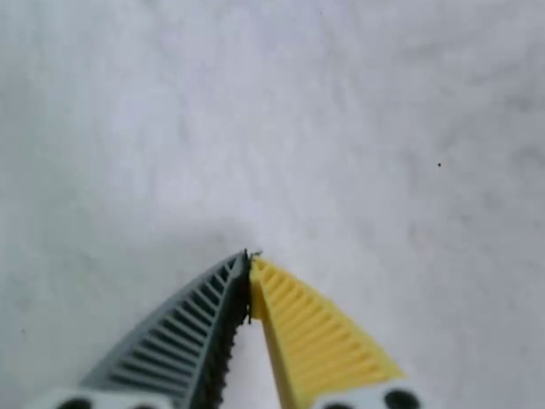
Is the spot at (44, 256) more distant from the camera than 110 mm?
yes

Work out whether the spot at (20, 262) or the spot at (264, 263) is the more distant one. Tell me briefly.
The spot at (20, 262), by depth.

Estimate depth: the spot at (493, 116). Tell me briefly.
Approximately 140 mm.

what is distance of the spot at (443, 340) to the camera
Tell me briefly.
That's 133 mm.

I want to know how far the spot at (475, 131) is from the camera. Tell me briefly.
140 mm or so.

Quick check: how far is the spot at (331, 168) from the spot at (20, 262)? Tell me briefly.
Roughly 112 mm in a straight line.

